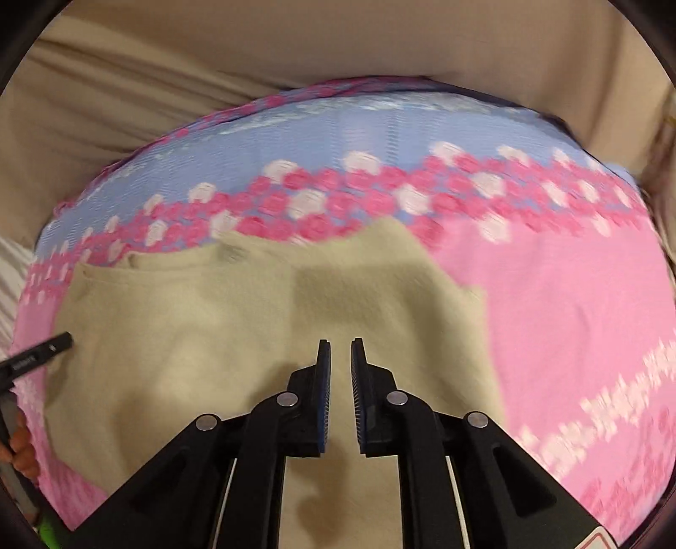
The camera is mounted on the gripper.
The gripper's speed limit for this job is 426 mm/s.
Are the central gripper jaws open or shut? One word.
Open

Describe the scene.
A beige piece of cloth, possibly a garment, lies on a pink and blue fabric with a floral pattern. Plain tan fabric is behind it. Black gripper jaws reach in from the bottom, and another dark tool with some fingers is at the left edge.

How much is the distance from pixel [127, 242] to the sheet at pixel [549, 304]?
49 cm

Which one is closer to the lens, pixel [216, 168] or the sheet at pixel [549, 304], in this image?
the sheet at pixel [549, 304]

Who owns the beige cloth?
Can't tell from the photo.

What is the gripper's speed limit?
The gripper's speed limit is 426 mm/s.

